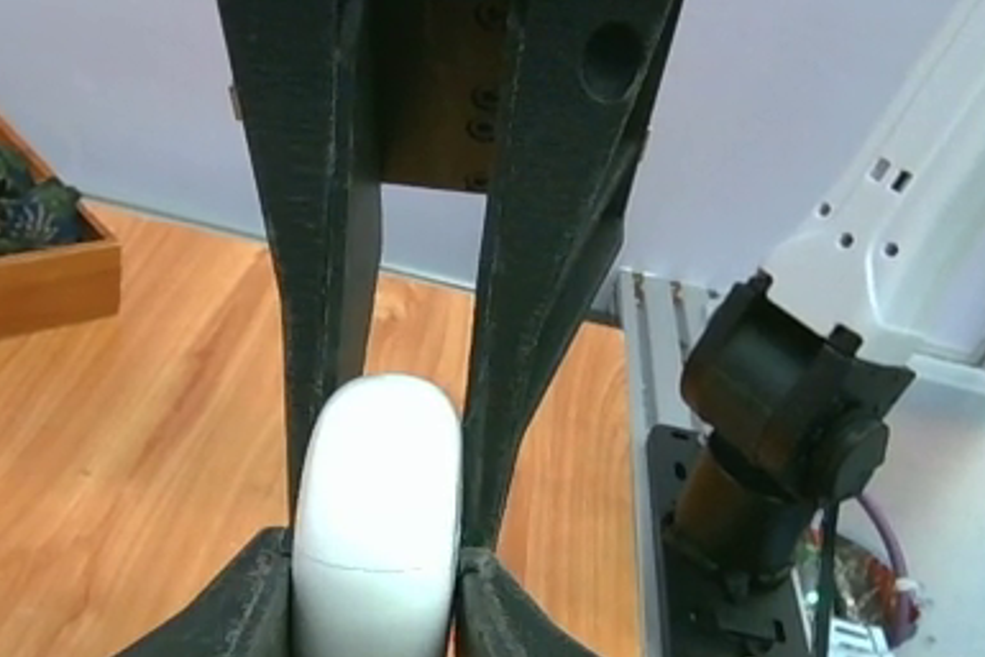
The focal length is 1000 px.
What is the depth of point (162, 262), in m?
0.666
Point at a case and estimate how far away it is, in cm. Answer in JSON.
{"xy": [377, 548], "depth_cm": 11.8}
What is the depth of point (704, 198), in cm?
73.8
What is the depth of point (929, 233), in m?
0.389
